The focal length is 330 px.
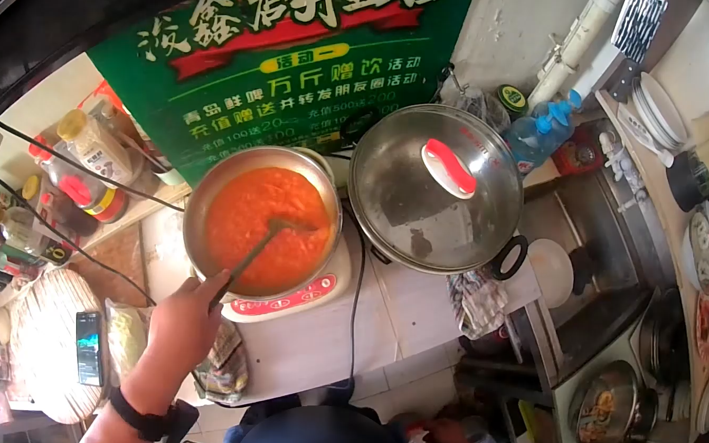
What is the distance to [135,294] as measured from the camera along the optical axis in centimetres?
58.6

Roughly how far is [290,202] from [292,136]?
0.501 feet

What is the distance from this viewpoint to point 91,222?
0.61 metres

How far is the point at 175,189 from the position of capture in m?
0.68

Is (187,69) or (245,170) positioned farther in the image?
(245,170)

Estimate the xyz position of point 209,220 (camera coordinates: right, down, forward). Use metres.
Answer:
(-0.287, -0.003, 0.600)

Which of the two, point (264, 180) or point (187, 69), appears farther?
point (264, 180)

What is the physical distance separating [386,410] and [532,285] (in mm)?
1000

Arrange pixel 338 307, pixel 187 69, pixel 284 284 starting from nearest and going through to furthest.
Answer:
pixel 187 69, pixel 284 284, pixel 338 307

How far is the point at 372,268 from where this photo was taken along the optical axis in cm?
68.8

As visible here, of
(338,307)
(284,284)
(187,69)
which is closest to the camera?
(187,69)

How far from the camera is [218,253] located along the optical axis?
1.886ft

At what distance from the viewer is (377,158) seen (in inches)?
23.96

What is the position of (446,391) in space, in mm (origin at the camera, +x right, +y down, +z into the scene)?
(434, 751, 1283)

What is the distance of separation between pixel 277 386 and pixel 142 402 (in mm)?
383

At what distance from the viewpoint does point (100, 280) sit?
0.62 meters

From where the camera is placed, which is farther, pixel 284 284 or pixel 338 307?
pixel 338 307

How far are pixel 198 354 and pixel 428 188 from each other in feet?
1.70

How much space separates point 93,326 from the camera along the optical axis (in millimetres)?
485

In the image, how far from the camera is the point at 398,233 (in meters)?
0.77

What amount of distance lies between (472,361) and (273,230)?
1.09 metres

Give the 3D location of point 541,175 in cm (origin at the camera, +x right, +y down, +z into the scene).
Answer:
(54.1, -13.4, 81.7)

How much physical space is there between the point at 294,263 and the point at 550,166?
2.467 ft
